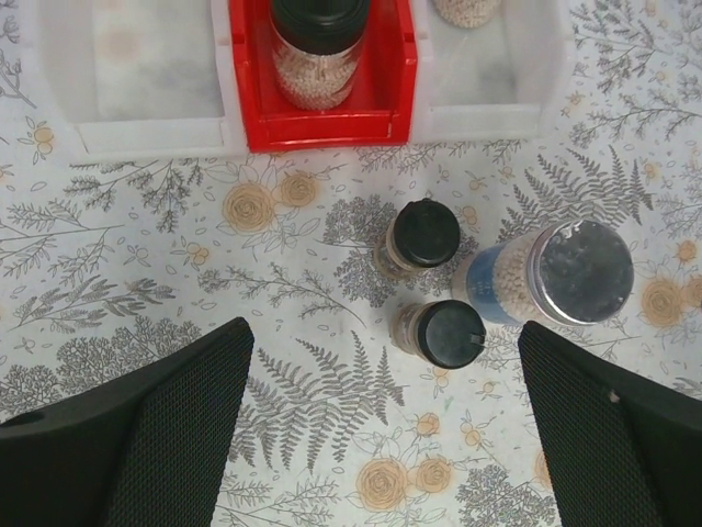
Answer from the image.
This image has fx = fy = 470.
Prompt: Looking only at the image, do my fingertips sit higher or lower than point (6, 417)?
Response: The fingertips are higher in the image.

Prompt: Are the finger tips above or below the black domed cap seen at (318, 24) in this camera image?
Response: In the camera image, the finger tips are below the black domed cap seen at (318, 24).

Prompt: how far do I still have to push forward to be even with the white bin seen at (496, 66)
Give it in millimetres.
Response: 323 millimetres in the pointing direction.

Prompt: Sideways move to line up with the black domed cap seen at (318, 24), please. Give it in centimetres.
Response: Around 4 centimetres left.

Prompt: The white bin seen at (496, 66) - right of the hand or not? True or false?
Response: True.

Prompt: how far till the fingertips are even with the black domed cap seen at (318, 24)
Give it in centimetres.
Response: About 20 centimetres along the axis.

